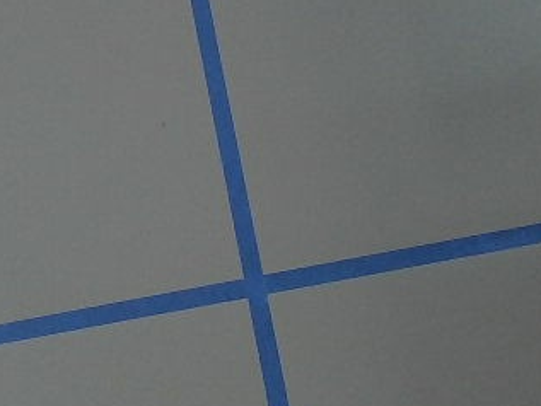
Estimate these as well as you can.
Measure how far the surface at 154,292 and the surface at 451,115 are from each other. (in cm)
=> 18.2 cm
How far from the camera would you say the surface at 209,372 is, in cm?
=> 39.7 cm
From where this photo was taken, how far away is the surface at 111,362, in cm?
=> 39.6 cm
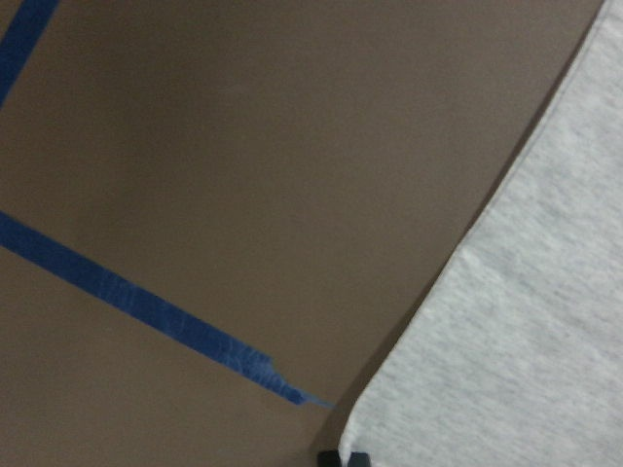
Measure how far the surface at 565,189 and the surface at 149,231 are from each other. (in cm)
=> 14.6 cm
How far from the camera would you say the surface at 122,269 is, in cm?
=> 15.5 cm
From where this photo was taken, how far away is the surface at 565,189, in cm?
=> 16.0 cm
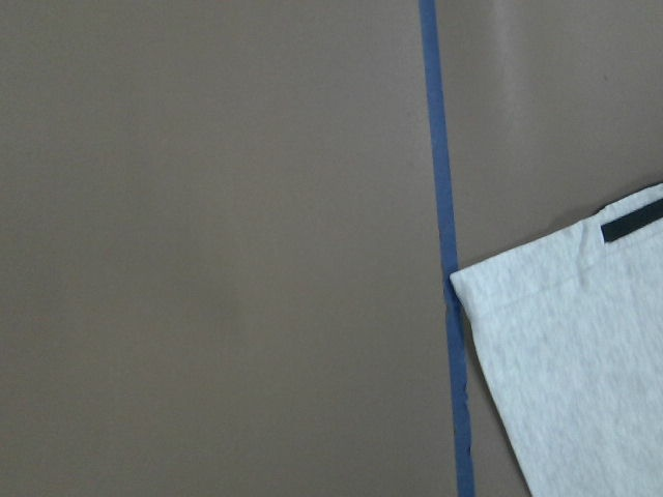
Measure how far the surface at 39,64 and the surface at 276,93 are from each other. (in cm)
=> 12.2 cm
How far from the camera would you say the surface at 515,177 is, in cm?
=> 29.0 cm
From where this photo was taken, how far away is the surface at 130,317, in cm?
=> 23.9 cm
